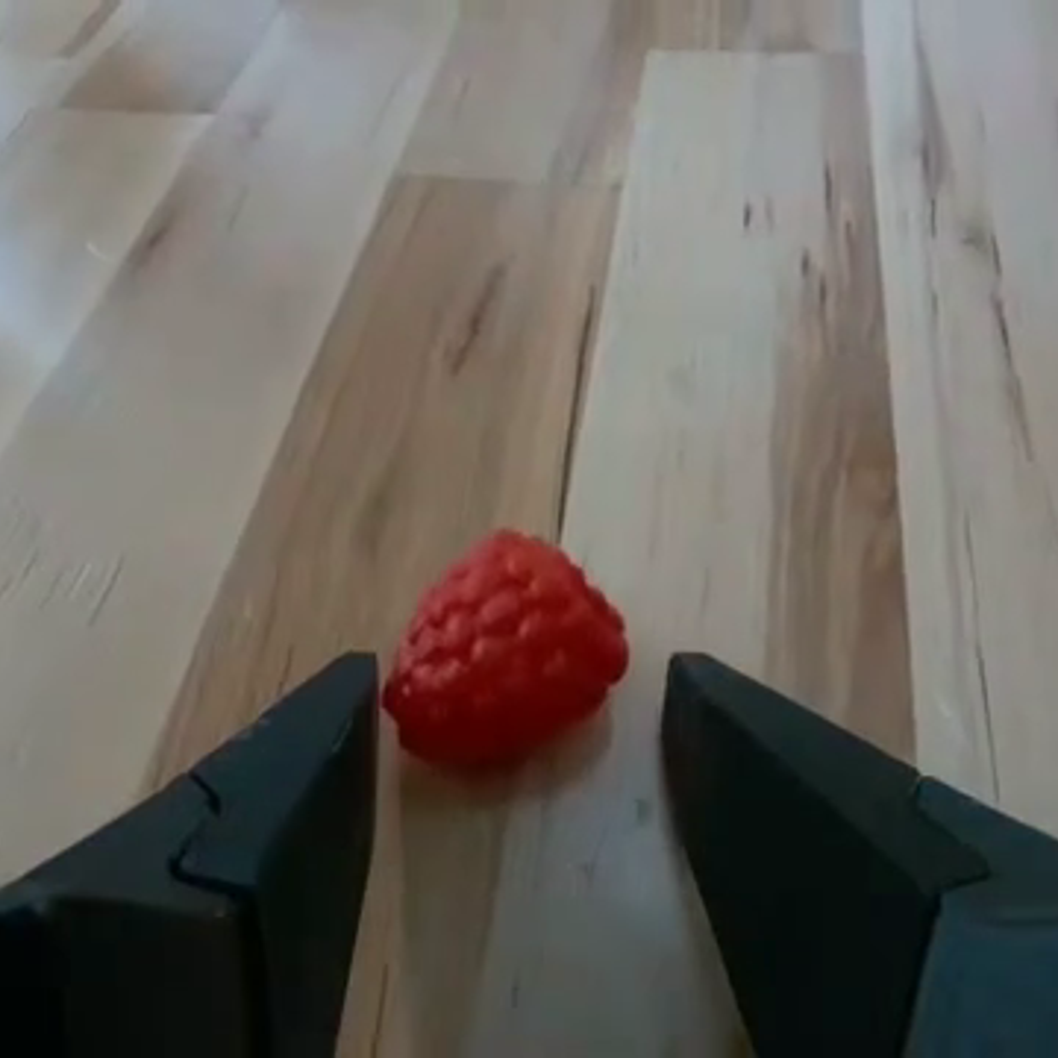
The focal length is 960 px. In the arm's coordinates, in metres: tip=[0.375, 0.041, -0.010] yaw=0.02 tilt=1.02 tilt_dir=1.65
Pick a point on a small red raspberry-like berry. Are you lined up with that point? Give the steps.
Small red raspberry-like berry: at (506, 648)
Going straight down, the gripper lands at: (540, 703)
Error right in the image ~ -0.003 m
Error up in the image ~ 0.002 m
Image right, in the arm's axes = (cos(yaw), sin(yaw)) = (cos(0.02), sin(0.02)) = (1.000, 0.020)
Image up, in the arm's axes = (-sin(yaw), cos(yaw)) = (-0.020, 1.000)
Move = error right * image right + error up * image up = -0.003 * (1.000, 0.020) + 0.002 * (-0.020, 1.000) = (-0.003, 0.002) m
Target = tip + move = (0.375, 0.041) + (-0.003, 0.002) = (0.372, 0.043) m
Distance to move = sqrt((-0.003)**2 + 0.002**2) = 0.004 m
Lined up (within 0.02 m)? 0.004 < 0.02, so yes
